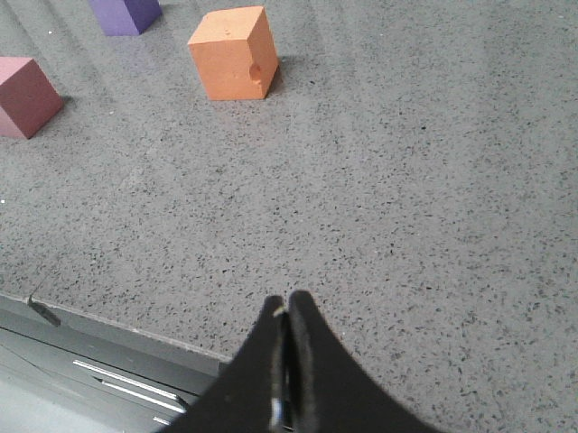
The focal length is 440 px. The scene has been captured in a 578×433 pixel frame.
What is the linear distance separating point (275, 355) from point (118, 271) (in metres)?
0.267

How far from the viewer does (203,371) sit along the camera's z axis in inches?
11.36

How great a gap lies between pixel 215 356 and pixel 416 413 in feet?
0.376

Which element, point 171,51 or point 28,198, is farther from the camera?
point 171,51

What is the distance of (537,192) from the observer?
290 millimetres

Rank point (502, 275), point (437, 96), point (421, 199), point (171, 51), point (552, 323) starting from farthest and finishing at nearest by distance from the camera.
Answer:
point (171, 51) > point (437, 96) > point (421, 199) > point (502, 275) > point (552, 323)

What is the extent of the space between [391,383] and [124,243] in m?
0.218

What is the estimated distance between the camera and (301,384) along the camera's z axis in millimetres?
78

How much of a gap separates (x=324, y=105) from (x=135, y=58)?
275mm

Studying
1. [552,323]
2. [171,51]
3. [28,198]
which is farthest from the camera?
[171,51]

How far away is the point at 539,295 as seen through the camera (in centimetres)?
24.5

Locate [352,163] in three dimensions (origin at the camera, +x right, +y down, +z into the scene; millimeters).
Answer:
(52, -33, 345)

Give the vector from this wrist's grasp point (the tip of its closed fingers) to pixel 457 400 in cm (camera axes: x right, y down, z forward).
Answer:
(8.1, 6.3, 10.3)

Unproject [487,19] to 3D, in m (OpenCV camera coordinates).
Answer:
(0.196, -0.182, 0.437)

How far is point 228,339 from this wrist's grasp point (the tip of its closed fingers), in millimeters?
163

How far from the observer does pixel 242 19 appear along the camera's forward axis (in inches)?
16.12

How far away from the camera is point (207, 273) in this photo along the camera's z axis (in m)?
0.303

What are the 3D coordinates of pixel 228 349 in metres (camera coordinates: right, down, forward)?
(-0.034, 0.085, 0.263)

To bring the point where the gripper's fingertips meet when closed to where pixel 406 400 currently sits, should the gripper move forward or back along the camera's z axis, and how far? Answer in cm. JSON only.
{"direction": "forward", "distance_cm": 10.8}

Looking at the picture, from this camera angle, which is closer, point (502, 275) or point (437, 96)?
point (502, 275)

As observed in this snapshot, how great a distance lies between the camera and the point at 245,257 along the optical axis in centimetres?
30.5

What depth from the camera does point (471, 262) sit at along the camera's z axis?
26.7cm

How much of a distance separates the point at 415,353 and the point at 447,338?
19 millimetres

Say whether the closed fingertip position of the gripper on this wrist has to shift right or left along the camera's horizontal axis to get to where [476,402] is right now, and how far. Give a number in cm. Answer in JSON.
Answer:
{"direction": "right", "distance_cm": 8.9}

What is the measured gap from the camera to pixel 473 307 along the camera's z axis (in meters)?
0.249

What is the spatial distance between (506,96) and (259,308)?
256mm

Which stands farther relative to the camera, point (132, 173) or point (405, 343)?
point (132, 173)
